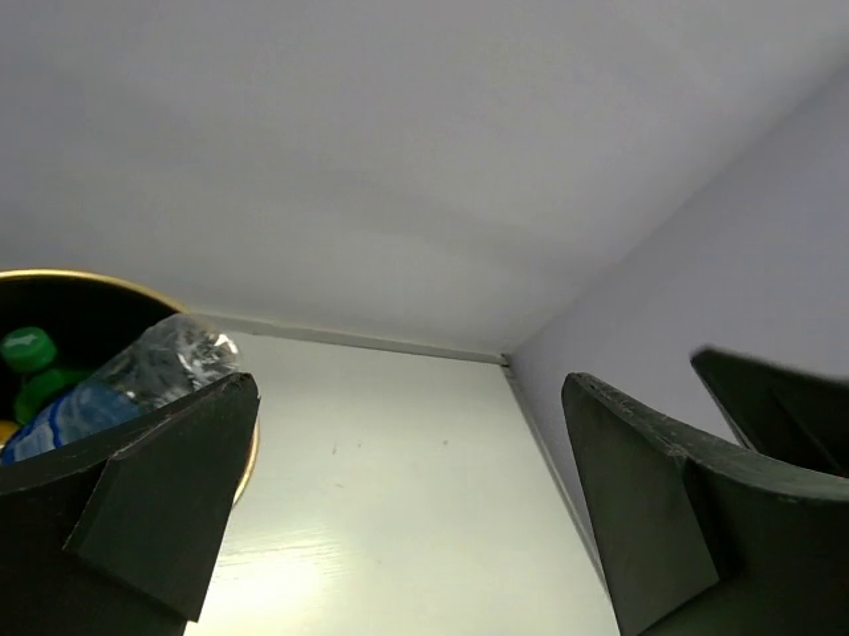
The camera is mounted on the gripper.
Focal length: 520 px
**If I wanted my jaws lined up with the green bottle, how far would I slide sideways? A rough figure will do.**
265 millimeters left.

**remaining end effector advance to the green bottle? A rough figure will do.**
About 125 millimeters.

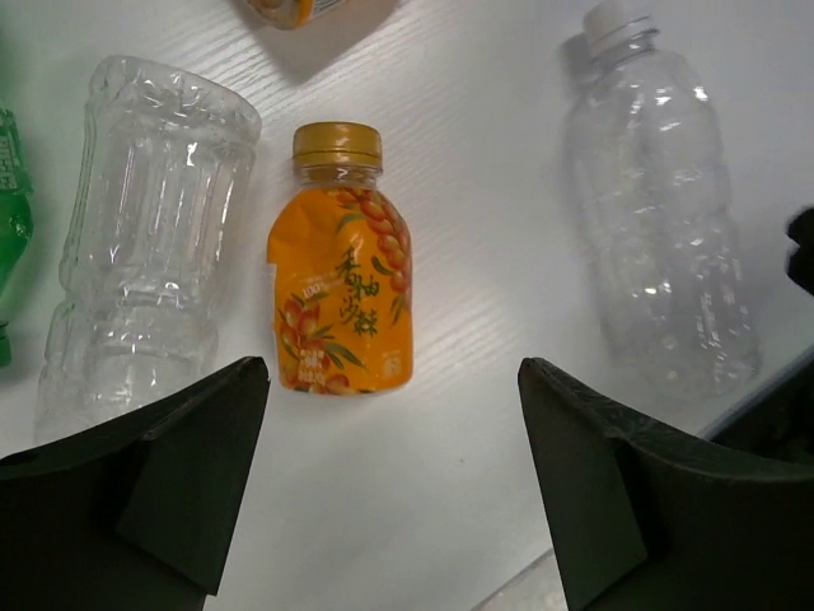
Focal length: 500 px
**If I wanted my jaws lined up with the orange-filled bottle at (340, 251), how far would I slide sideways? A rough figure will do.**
22 millimeters left.

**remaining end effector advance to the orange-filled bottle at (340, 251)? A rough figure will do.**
About 65 millimeters.

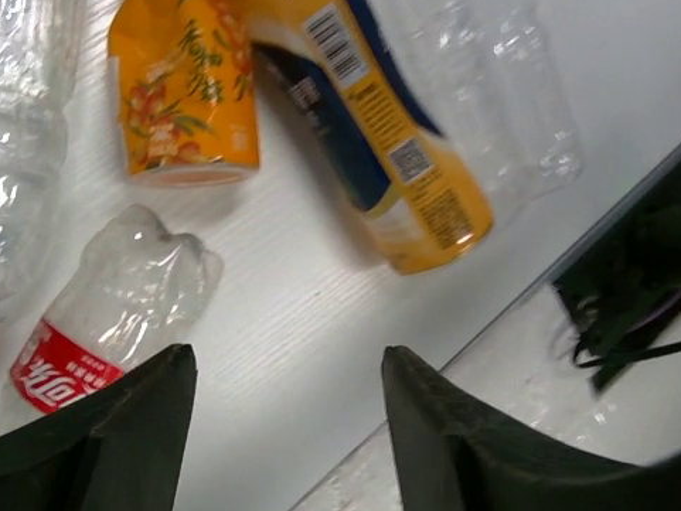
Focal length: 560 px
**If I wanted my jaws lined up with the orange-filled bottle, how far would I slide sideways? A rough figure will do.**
48 millimeters left.

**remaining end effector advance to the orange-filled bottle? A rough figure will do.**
About 150 millimeters.

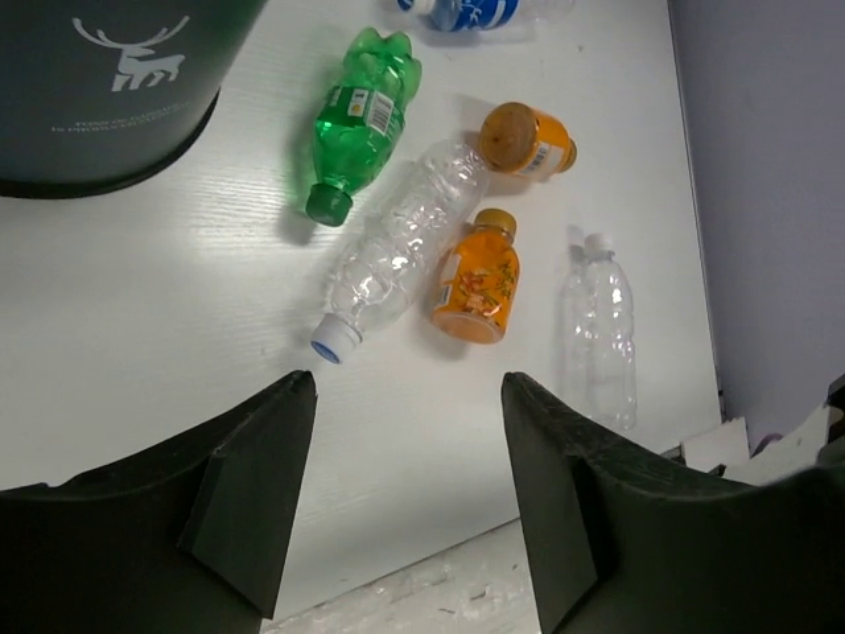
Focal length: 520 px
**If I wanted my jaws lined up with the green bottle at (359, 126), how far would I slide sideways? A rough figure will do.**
40 millimeters left.

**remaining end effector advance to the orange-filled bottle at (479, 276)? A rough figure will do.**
About 223 millimeters.

